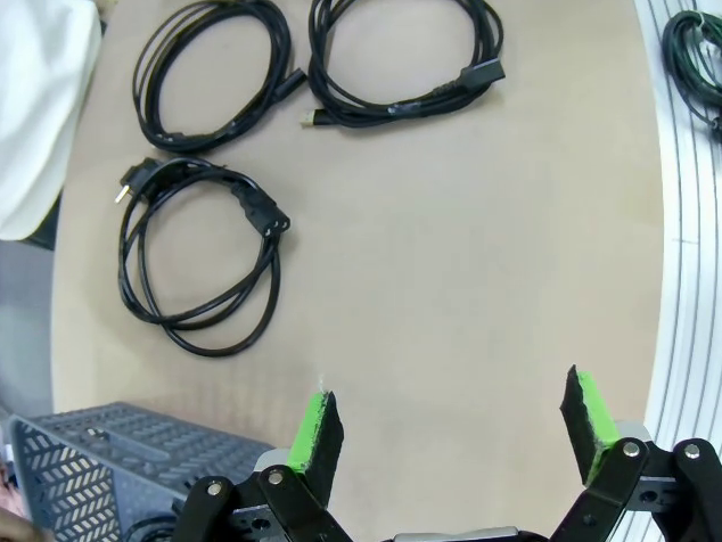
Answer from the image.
The plug-ended coil located at <269, 216> sits 0.288 m from the camera.
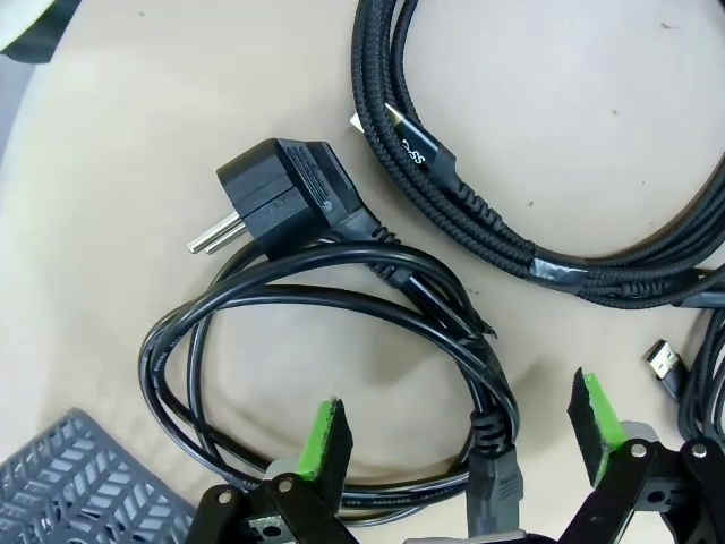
The black plug located at <278, 198> sits 0.114 m from the camera.
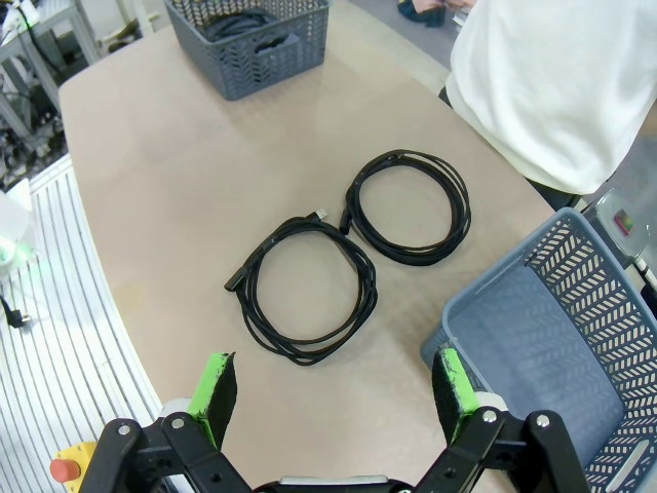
The table located at <154, 154> sits 0.531 m from the camera.
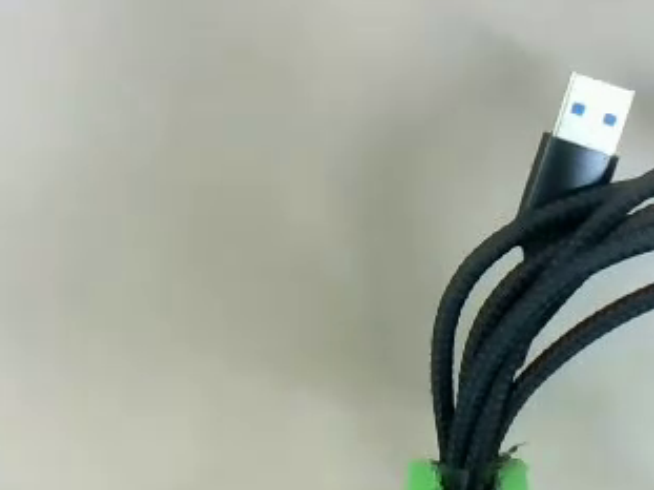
The spot at pixel <47, 314> sits 0.214 m from the camera.
